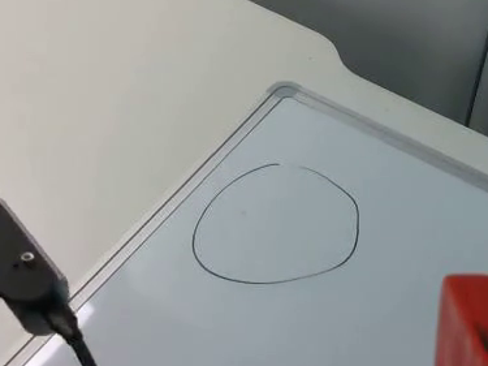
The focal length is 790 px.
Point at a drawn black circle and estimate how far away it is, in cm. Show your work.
Position in the image: (276, 223)
Endpoints: (195, 224), (359, 224)
Span in the image = 359 - 195 = 164 px
Physical span ~ 13.3 cm
Distance = focal length * physical span / span in the image = 790 * 13.3 / 164 = 64.1 cm
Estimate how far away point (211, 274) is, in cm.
61.2
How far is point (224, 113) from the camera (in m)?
0.72
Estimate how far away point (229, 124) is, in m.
0.72
